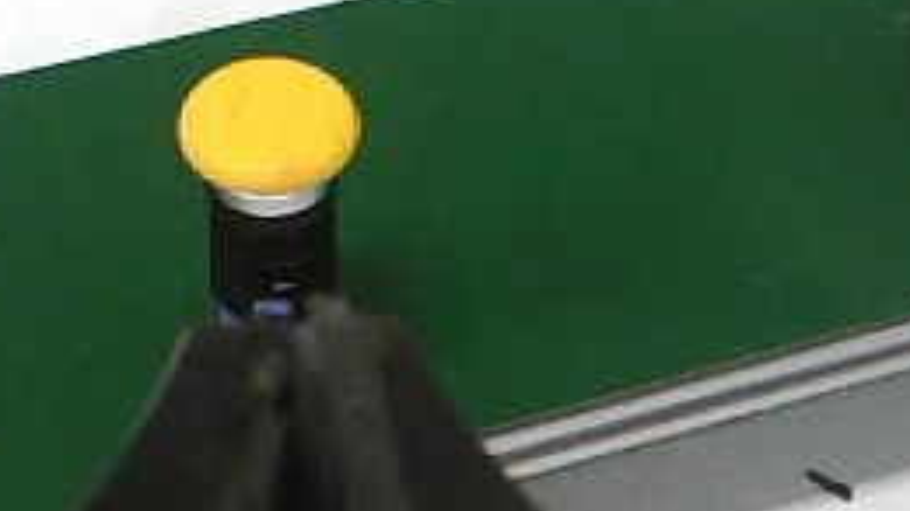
**Question:** Does the yellow button seen at 267,127 lie within pixel columns width / 2 to width?
a: no
b: yes
**Answer:** a

**Question:** Which border of the frame, right or left, lies furthest from the yellow button seen at 267,127?
a: left
b: right
**Answer:** b

